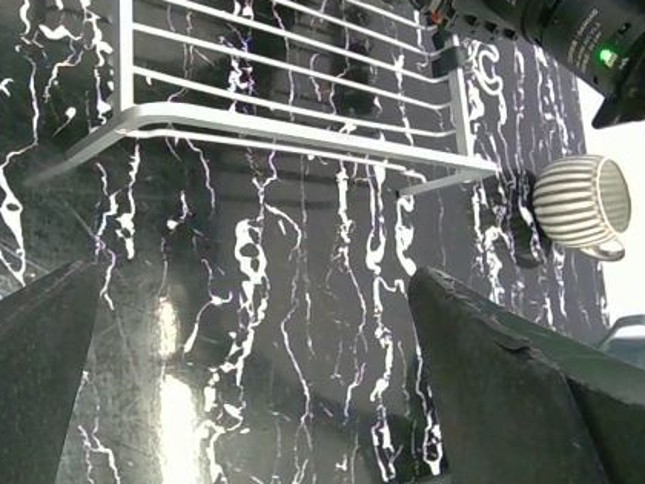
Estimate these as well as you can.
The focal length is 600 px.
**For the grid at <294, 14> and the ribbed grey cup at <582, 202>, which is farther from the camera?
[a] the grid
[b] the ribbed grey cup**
b

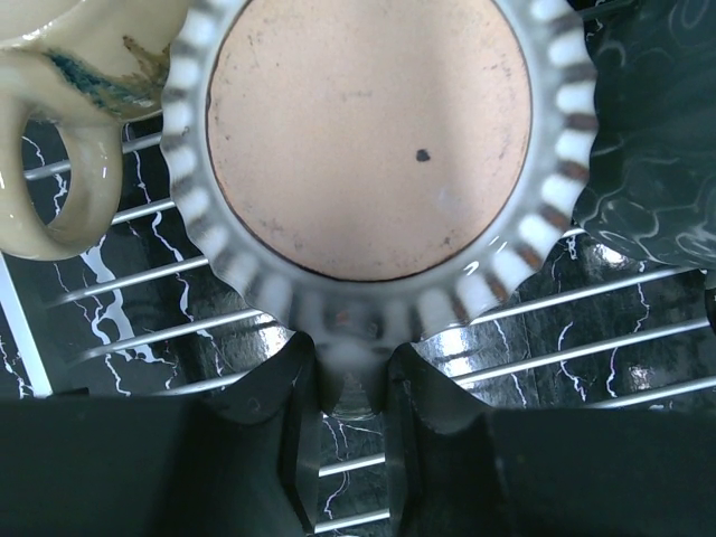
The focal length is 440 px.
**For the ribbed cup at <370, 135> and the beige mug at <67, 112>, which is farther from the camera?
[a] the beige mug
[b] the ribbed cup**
a

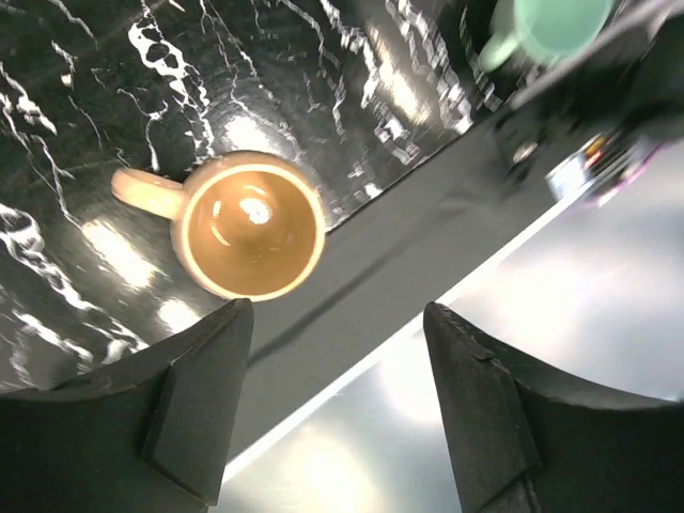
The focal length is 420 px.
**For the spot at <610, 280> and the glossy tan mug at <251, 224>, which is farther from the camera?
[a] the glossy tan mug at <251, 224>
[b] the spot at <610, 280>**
b

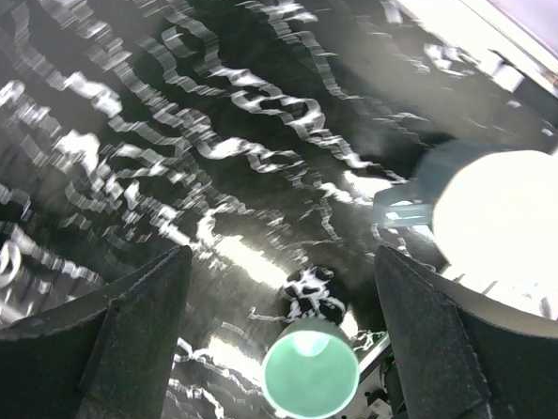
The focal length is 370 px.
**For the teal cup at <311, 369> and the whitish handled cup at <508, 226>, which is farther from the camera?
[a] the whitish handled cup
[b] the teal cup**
b

